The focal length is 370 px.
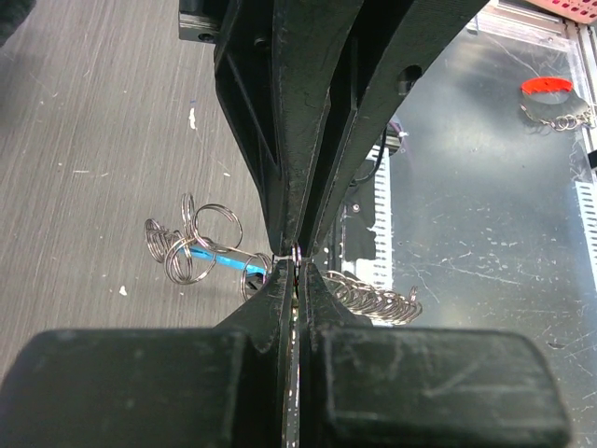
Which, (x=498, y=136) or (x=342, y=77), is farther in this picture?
(x=498, y=136)

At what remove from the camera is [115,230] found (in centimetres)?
42.2

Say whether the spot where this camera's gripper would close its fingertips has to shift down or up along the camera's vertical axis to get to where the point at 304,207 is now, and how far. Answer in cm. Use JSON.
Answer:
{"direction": "up", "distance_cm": 2.3}

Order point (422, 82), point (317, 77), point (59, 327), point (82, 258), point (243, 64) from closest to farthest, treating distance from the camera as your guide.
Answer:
point (317, 77)
point (243, 64)
point (59, 327)
point (82, 258)
point (422, 82)

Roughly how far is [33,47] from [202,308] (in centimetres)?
40.3

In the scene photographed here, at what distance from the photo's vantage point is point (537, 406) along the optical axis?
0.030m

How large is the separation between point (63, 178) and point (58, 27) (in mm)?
221

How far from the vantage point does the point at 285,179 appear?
0.413 ft

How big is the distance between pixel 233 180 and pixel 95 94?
0.687 ft

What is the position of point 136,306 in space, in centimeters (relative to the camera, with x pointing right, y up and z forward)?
(-18.0, -9.0, 40.3)

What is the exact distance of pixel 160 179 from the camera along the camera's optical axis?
45.3 cm

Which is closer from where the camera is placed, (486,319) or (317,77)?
(317,77)

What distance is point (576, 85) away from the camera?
2.234 ft

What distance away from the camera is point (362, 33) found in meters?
0.102

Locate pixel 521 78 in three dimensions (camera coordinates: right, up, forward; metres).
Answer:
(0.405, 0.266, 0.656)

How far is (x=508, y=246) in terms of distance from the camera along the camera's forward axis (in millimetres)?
536

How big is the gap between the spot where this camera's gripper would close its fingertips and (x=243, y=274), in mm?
281

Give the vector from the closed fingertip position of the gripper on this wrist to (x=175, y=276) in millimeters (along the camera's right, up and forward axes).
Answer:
(-139, -42, 271)

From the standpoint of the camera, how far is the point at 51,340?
0.112ft

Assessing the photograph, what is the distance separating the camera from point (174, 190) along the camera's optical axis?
1.485 feet

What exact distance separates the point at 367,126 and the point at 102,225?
0.393 m

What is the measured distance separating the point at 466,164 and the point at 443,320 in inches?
9.72

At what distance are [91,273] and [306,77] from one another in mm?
393

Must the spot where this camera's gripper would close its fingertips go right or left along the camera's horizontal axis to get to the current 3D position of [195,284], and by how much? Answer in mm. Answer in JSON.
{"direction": "left", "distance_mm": 118}

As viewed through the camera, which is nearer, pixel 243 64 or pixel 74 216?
pixel 243 64

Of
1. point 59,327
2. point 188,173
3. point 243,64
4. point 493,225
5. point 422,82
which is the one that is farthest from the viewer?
point 422,82

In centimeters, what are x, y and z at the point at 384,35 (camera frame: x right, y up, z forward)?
(2.3, 5.1, 9.7)
